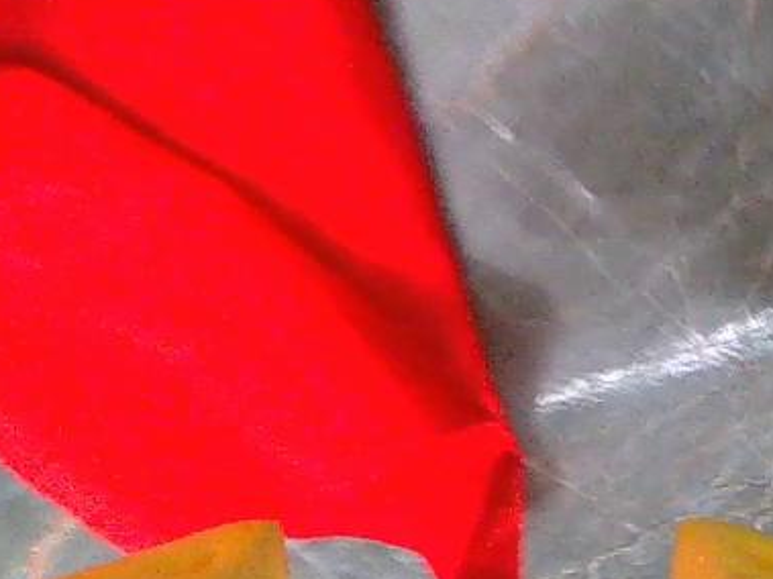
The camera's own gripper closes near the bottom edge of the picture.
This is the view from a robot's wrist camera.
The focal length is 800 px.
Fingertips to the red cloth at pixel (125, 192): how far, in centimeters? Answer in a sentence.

Measured at the fingertips, my distance to the red cloth at pixel (125, 192) is 9.1 cm.

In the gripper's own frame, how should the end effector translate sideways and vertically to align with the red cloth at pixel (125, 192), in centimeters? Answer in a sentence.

To line the gripper up with the red cloth at pixel (125, 192) in its own frame, it should move 6.2 cm to the left and 2.1 cm up.

